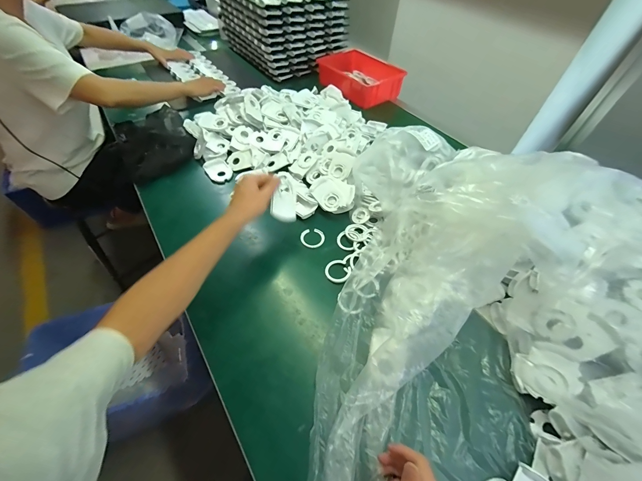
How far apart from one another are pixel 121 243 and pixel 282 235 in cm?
150.7

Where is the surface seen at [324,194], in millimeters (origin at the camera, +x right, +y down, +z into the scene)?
(8, -109, 660)

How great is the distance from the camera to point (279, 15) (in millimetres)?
1005

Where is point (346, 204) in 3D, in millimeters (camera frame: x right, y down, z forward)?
(59, -84, 653)

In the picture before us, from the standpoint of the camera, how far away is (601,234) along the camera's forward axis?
479 millimetres

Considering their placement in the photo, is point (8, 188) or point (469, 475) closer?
point (469, 475)

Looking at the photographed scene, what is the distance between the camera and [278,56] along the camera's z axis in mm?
1099

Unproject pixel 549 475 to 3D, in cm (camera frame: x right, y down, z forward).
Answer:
(29.8, 30.7, 36.3)

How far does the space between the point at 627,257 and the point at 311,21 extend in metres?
1.200

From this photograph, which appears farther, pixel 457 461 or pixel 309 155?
pixel 309 155

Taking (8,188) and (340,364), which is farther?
(8,188)

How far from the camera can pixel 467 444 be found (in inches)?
15.28

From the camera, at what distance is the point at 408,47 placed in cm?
126.4

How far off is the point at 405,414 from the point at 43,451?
0.401m

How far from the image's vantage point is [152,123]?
80.9 centimetres

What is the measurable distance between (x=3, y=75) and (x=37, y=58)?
0.179 m

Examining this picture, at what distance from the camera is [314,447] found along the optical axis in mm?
378

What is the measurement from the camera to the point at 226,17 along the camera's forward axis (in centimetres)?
124.2

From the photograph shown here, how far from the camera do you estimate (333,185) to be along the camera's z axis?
0.665 metres

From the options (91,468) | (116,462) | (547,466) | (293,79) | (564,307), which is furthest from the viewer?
(293,79)

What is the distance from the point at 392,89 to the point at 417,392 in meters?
1.021

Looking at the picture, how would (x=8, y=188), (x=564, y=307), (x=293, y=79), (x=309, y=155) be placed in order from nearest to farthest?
(x=564, y=307), (x=309, y=155), (x=293, y=79), (x=8, y=188)

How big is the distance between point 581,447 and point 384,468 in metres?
0.260
